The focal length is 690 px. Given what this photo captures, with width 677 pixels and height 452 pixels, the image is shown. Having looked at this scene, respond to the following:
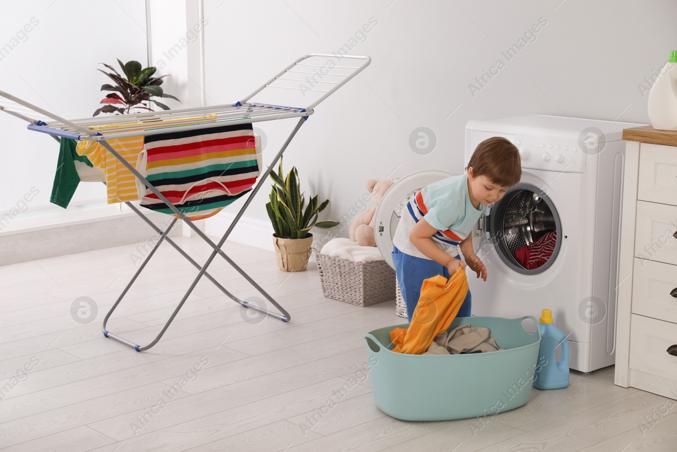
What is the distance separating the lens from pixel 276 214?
3.51 m

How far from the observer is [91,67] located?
4.09 metres

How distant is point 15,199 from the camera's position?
389 centimetres

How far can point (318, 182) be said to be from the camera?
3.71 m

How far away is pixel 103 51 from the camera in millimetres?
4113

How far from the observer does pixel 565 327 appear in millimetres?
2301

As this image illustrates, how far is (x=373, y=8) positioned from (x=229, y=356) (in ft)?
5.73

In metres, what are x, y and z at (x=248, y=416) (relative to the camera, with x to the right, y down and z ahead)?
(-0.27, 0.57, 2.07)

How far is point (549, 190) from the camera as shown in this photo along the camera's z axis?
7.47ft

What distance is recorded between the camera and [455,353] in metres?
2.09

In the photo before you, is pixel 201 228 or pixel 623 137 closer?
pixel 623 137

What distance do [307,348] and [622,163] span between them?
127 cm

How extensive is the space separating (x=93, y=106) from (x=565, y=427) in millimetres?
3304

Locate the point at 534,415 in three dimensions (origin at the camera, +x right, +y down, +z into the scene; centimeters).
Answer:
(58, 56, 205)

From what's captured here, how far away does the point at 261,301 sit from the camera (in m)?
3.08

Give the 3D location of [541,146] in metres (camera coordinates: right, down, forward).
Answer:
(0.67, -0.26, 2.27)

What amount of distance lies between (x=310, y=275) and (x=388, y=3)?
1370mm

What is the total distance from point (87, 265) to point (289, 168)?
1.21 meters

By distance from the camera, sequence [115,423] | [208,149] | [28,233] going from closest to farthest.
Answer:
[115,423]
[208,149]
[28,233]

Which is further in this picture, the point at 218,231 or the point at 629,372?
the point at 218,231

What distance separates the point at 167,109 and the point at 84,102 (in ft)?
1.57

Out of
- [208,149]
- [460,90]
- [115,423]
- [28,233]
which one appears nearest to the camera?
[115,423]

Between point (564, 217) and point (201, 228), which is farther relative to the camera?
point (201, 228)
